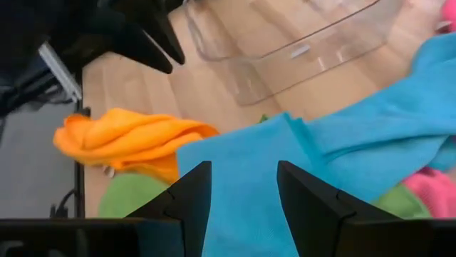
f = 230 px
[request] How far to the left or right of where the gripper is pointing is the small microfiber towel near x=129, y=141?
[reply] 151 mm to the left
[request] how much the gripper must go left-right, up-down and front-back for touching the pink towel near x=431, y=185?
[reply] 159 mm to the right, 53 mm down, 65 mm forward
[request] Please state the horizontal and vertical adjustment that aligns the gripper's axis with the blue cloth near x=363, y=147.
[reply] 122 mm to the right, 37 mm down
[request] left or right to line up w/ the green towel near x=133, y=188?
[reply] left
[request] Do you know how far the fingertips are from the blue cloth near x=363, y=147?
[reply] ~165 mm
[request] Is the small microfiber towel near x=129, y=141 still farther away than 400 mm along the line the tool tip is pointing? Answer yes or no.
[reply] no
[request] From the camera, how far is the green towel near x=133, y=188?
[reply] ~263 mm
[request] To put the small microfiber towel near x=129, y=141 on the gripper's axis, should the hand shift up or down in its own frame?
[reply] down
